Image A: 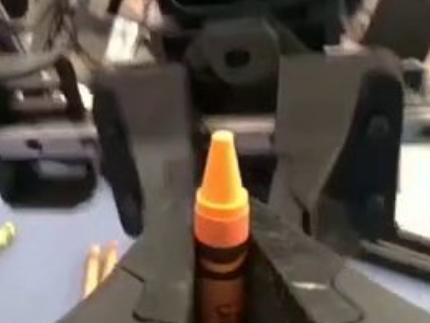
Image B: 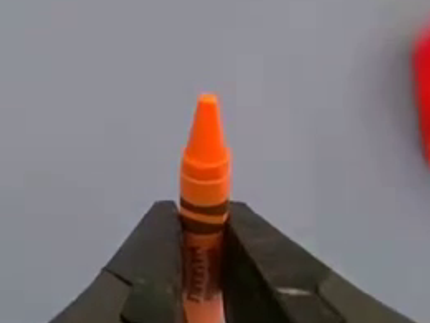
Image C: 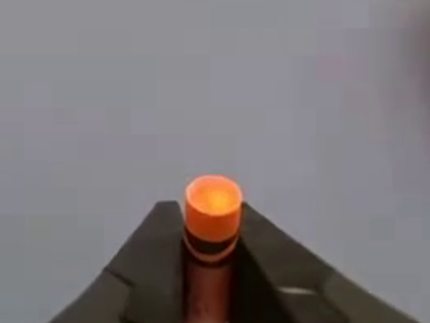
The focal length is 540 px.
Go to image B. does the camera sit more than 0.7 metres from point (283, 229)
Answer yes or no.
no
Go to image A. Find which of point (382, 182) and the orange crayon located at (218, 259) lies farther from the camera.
point (382, 182)
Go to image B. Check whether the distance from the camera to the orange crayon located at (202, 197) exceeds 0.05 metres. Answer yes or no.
yes
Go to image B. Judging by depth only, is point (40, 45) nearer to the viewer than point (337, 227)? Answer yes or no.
yes
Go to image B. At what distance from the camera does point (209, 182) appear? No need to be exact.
0.09 metres
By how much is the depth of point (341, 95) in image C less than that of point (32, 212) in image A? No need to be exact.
0.13 metres
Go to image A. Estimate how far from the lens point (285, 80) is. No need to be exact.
0.15 metres
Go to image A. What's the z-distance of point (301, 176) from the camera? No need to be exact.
0.13 metres
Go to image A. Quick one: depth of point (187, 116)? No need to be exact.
0.15 metres
